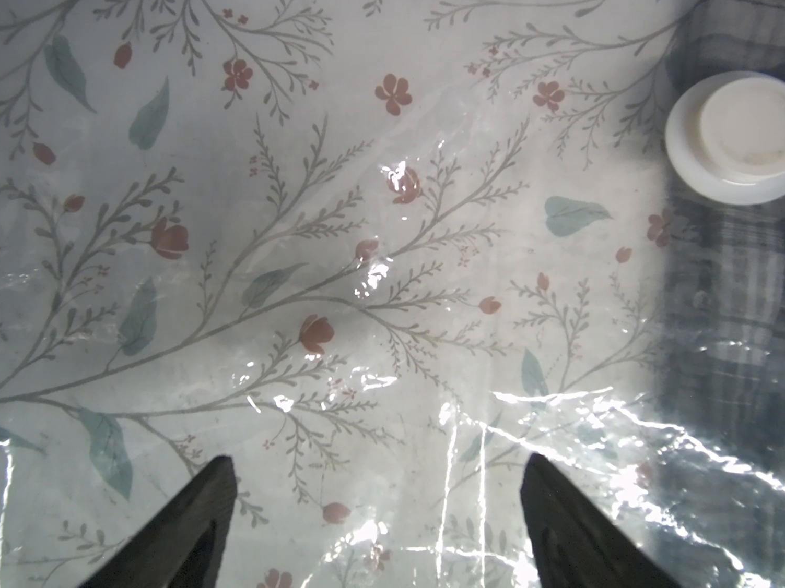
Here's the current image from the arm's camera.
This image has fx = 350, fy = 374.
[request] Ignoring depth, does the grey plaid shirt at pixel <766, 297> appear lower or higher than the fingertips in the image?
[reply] higher
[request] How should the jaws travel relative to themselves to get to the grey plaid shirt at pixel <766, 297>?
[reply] 171 mm right, 10 mm up, 70 mm forward
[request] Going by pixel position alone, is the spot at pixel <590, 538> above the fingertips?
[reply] no
